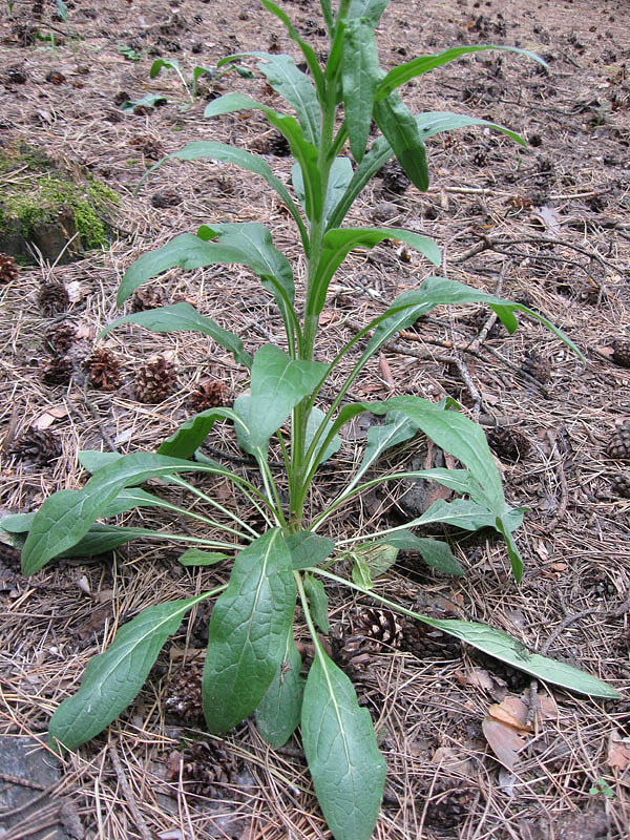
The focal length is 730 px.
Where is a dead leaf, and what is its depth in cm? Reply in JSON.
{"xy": [503, 741], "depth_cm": 52.9}
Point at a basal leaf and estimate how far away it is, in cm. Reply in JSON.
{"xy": [523, 656], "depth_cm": 56.8}
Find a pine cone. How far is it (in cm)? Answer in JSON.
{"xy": [204, 769], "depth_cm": 49.2}
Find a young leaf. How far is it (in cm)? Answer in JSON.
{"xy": [249, 632], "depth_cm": 48.9}
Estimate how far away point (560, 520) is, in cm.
68.7
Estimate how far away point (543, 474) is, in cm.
72.2
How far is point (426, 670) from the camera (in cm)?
57.7
